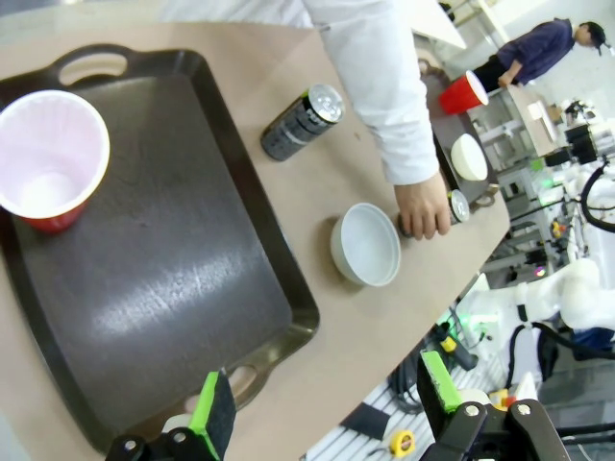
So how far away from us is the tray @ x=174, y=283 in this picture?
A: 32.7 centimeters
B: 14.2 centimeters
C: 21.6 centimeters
A

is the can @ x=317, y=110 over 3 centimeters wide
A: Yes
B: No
A

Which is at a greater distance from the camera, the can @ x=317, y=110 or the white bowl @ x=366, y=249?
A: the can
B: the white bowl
B

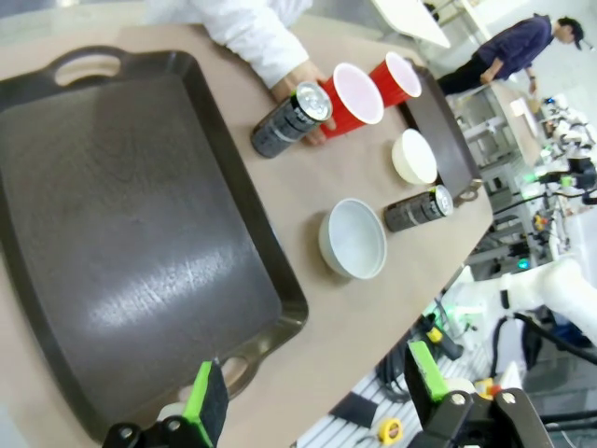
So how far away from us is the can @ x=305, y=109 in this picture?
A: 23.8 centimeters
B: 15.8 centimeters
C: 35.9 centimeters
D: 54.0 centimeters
C

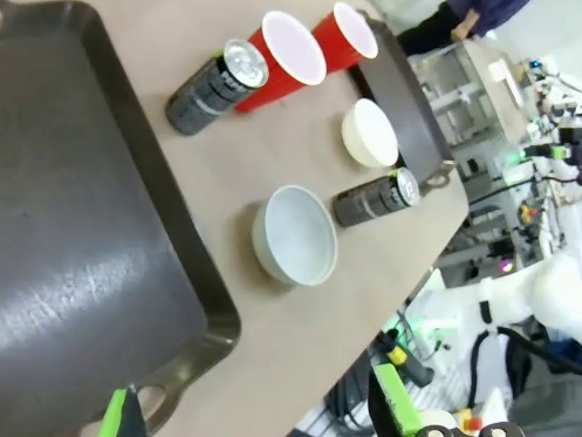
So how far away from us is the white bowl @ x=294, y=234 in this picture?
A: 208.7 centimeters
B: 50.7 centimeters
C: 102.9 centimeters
B

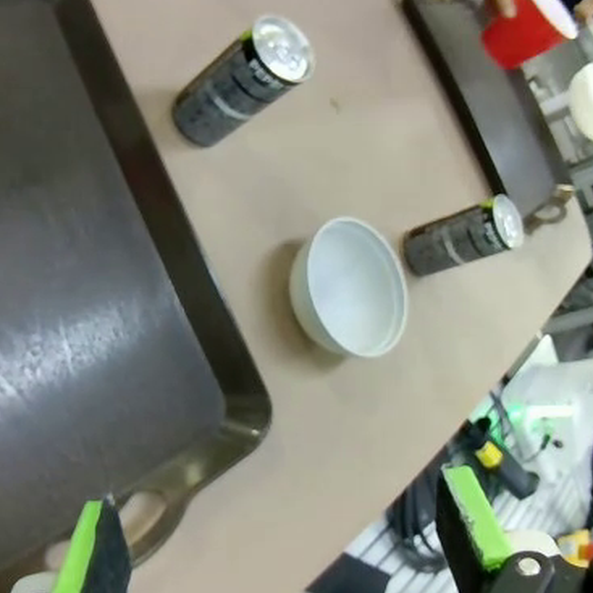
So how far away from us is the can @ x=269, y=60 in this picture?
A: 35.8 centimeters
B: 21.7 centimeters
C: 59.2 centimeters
A

